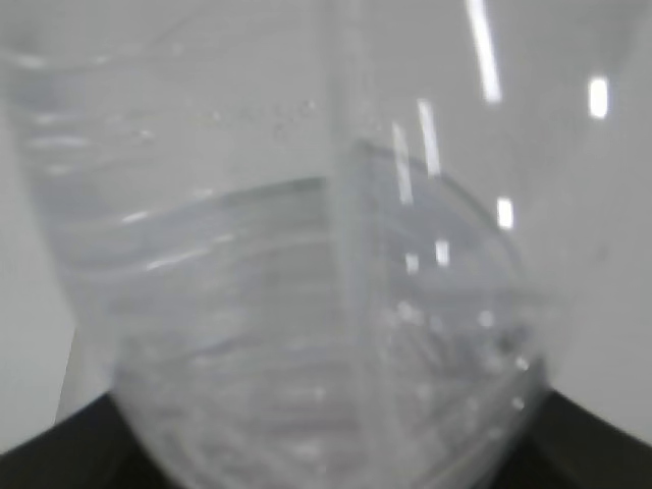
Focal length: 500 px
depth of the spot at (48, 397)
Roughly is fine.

The camera is 42cm from the spot at (48, 397).

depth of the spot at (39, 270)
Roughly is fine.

The camera is 40cm from the spot at (39, 270).

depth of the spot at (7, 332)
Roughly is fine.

The camera is 38cm from the spot at (7, 332).

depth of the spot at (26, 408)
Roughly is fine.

The camera is 39cm from the spot at (26, 408).

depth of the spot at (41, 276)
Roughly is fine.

The camera is 40cm from the spot at (41, 276).

